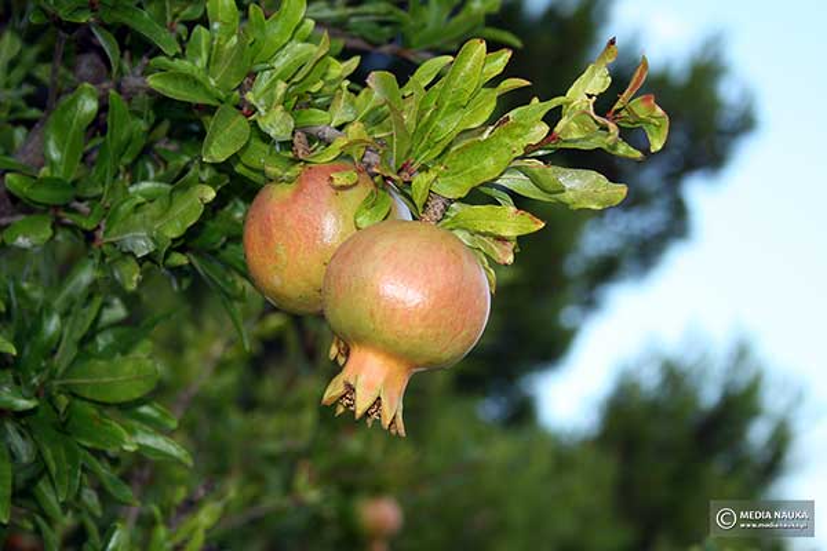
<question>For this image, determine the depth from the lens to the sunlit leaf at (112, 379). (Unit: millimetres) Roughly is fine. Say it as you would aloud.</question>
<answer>Eight hundred forty-two millimetres.</answer>
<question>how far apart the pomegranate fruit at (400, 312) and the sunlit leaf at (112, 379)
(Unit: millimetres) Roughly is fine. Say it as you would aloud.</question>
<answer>Two hundred forty-four millimetres.</answer>
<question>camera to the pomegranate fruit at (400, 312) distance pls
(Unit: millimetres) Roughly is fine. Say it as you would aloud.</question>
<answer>Six hundred sixty-six millimetres.</answer>
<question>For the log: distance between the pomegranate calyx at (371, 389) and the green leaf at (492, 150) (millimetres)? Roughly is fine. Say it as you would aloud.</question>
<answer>One hundred twenty-eight millimetres.</answer>
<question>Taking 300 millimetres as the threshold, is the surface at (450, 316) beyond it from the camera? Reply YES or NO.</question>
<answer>YES.</answer>
